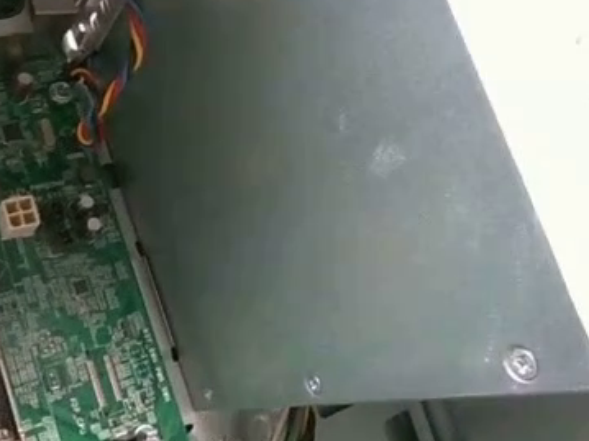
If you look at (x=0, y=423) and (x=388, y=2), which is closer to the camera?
(x=388, y=2)

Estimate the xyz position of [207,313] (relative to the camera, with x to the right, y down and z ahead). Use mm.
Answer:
(-27, 29, 200)

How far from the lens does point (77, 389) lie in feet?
0.638

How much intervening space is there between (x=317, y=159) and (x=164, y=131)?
72mm

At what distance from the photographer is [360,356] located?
0.479 feet

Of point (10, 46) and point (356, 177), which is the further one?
point (10, 46)

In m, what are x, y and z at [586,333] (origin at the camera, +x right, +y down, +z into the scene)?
(0.044, 0.017, 0.104)

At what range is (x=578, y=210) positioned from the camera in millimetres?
111

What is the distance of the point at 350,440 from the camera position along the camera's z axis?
25.4 centimetres

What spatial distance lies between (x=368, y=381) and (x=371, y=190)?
43 mm

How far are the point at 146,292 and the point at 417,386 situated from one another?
11.8cm

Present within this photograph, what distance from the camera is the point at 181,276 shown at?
0.687ft

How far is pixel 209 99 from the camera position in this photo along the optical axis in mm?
172

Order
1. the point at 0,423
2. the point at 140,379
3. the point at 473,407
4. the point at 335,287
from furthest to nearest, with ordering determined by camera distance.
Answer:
the point at 473,407
the point at 140,379
the point at 0,423
the point at 335,287

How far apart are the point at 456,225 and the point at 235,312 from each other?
0.086 metres

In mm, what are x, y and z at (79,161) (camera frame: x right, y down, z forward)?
(-74, -20, 215)

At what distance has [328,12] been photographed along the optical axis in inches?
5.14

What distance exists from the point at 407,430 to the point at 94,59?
0.189 meters

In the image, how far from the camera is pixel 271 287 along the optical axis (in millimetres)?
168

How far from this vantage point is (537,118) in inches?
4.41

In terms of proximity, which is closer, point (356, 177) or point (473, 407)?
point (356, 177)

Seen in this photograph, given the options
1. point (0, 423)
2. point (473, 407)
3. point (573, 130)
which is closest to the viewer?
point (573, 130)

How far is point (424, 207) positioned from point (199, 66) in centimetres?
8.0
